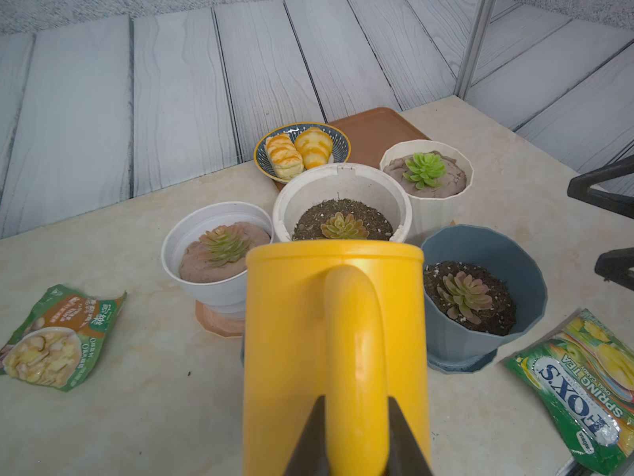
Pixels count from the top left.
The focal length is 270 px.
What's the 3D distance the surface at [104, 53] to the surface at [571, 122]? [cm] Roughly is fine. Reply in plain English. 91 centimeters or so.
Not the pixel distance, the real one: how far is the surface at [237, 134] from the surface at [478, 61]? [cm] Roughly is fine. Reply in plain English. The distance is about 69 centimeters.
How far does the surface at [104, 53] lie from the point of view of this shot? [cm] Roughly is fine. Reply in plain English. It's 47 centimeters away.
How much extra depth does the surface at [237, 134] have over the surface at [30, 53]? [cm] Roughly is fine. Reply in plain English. About 16 centimeters further away.
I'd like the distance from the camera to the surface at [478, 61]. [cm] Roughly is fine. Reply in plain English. The depth is 73 centimeters.
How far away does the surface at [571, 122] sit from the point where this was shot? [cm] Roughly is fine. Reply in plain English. Looks like 56 centimeters.
